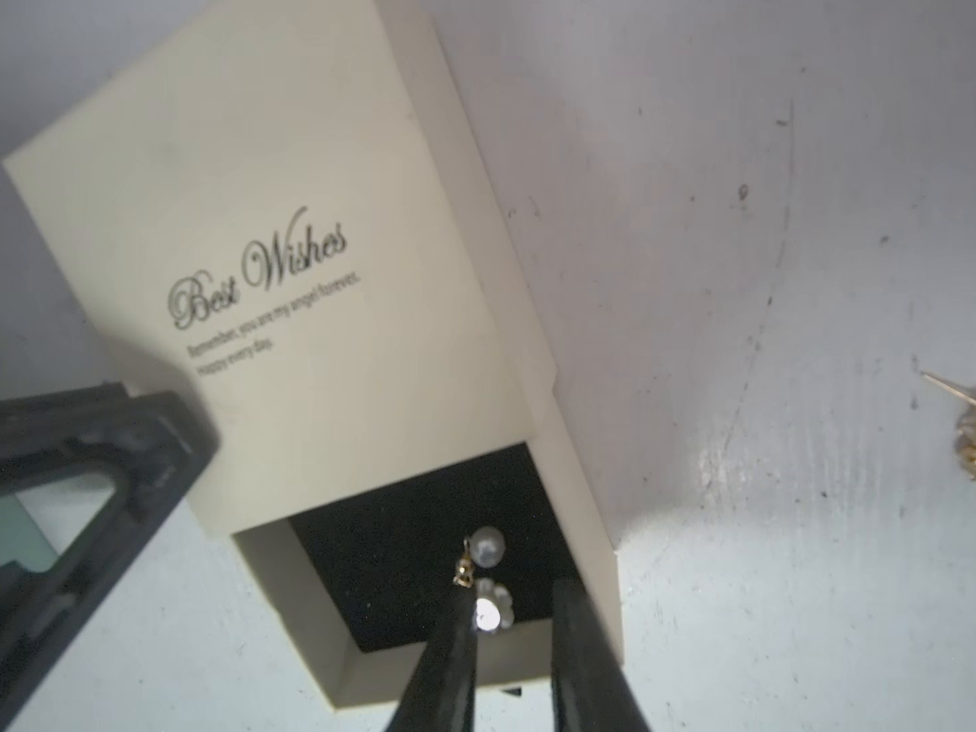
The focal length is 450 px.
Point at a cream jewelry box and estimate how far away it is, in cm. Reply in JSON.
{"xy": [261, 221], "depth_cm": 7.9}
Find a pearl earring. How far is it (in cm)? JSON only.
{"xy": [490, 611], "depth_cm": 11.8}
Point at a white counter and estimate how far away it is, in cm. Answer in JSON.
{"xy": [789, 135], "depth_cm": 8.7}
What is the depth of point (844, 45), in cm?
8.2
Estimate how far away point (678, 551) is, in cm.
11.4
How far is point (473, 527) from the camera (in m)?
0.118
